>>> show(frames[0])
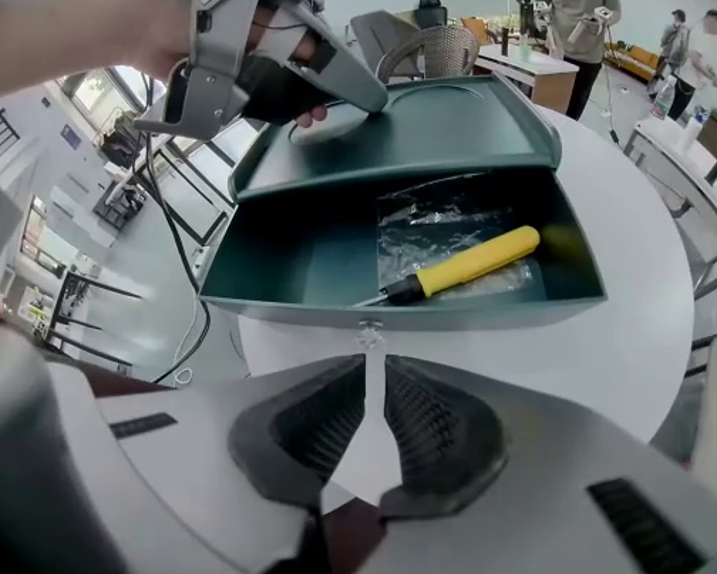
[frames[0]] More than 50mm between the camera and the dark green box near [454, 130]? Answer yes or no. yes
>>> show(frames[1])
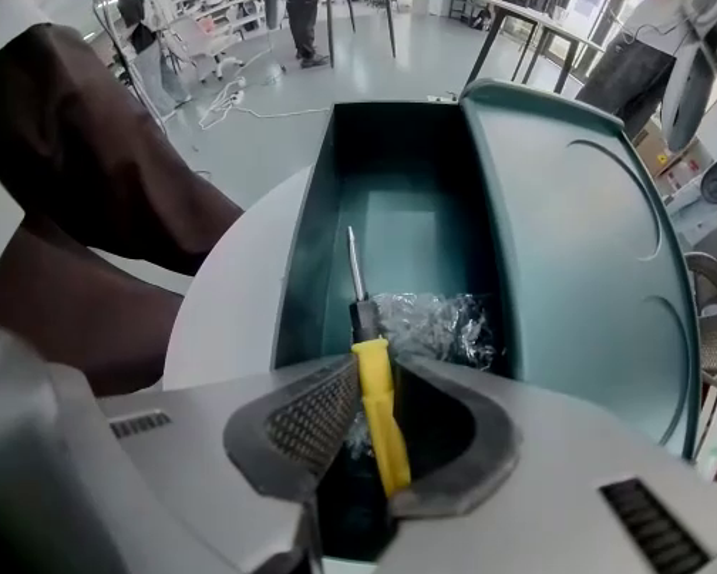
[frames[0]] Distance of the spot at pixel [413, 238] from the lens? 172mm
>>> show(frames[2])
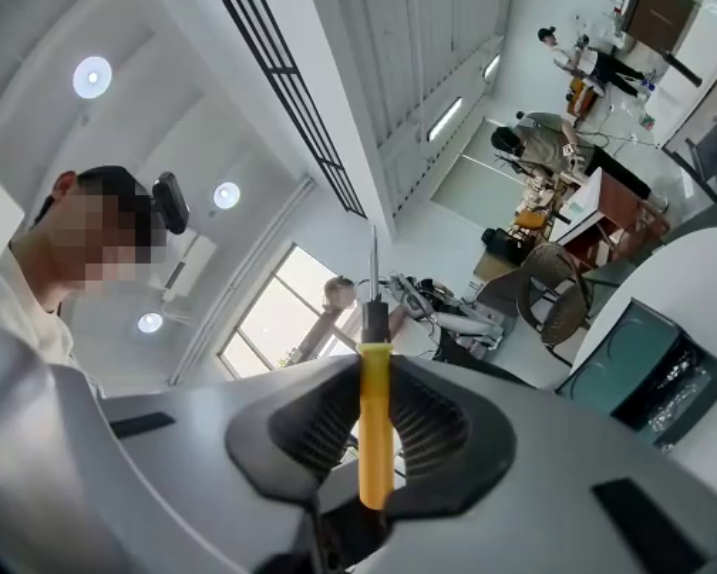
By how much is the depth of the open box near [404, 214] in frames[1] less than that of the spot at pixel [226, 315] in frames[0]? 1027mm
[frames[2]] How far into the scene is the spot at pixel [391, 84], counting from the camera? 1836mm
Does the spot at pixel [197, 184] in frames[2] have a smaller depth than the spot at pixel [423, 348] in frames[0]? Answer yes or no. no
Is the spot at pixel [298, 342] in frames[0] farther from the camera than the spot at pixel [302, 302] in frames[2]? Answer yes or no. no
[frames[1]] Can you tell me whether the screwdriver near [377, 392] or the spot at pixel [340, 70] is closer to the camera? the screwdriver near [377, 392]
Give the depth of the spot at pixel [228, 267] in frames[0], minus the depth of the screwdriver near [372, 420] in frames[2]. 47mm
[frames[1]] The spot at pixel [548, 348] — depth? 62mm
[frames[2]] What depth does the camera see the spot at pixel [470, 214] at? 4067mm
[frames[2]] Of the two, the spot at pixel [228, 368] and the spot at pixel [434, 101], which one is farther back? the spot at pixel [228, 368]
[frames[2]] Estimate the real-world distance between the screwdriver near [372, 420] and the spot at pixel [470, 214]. 4893mm
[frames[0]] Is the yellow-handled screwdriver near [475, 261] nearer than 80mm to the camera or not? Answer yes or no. no
